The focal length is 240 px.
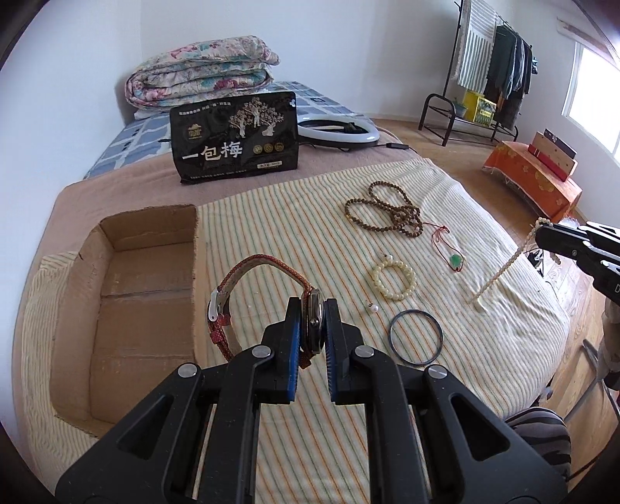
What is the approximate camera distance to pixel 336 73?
142.0cm

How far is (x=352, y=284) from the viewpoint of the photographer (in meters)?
0.28

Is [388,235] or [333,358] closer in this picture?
[333,358]

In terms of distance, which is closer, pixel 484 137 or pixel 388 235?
pixel 388 235

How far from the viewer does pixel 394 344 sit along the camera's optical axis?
0.746 feet

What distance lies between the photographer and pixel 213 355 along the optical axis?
0.663ft

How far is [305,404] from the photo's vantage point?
0.18 meters

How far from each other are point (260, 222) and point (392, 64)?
1.96m

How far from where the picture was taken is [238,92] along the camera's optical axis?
93.8 cm

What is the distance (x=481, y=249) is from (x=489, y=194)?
118.6 cm

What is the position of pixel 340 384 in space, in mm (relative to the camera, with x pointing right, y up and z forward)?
(10, -45, 67)

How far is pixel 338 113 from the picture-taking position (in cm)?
81.0

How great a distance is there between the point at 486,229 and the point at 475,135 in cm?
258.7

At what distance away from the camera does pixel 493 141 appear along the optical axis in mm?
2123

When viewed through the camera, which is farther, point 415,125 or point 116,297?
point 415,125

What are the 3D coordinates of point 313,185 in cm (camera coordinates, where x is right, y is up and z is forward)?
(0.5, 10.2, 40.8)

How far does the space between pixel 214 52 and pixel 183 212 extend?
0.96 meters
